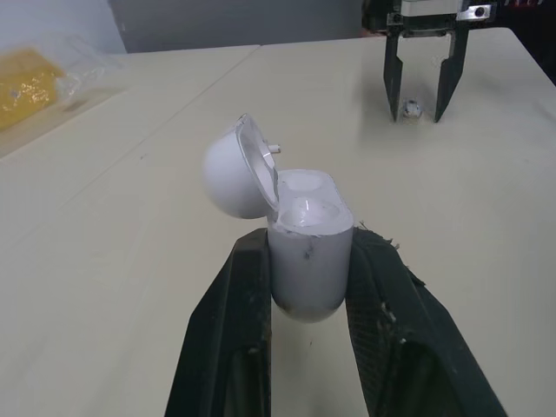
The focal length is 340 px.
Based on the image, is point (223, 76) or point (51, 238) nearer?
point (51, 238)

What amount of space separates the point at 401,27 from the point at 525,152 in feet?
0.438

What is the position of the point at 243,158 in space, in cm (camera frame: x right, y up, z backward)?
(-0.8, 1.1, -7.7)

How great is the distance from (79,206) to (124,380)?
16.6 centimetres

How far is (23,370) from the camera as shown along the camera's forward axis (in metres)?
0.159

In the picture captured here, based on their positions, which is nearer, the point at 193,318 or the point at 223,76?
the point at 193,318

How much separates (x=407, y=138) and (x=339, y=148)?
5.7 cm

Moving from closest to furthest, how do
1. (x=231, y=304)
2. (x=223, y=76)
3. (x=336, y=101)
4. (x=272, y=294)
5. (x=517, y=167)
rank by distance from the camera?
(x=231, y=304) < (x=272, y=294) < (x=517, y=167) < (x=336, y=101) < (x=223, y=76)

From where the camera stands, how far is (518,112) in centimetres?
29.2

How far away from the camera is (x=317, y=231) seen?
7.4 centimetres

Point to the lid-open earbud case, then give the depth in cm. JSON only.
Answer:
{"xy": [308, 252], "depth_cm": 7.4}

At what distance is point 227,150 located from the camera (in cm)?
7.8

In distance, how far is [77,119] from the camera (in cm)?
42.5

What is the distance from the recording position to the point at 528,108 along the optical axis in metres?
0.295

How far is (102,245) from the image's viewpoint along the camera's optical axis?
0.225 metres

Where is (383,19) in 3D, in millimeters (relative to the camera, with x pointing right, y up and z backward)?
(84, 151, -271)

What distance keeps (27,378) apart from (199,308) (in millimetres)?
147

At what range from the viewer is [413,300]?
0.209ft
